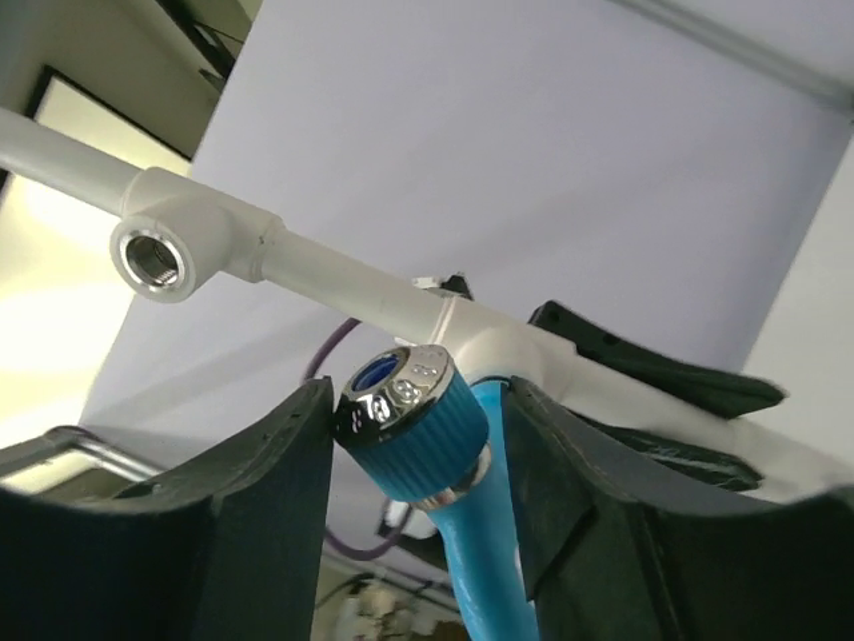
> How close are the fingertips to the white pipe @ (36, 152), distance-wise?
It measures 23.0 centimeters.
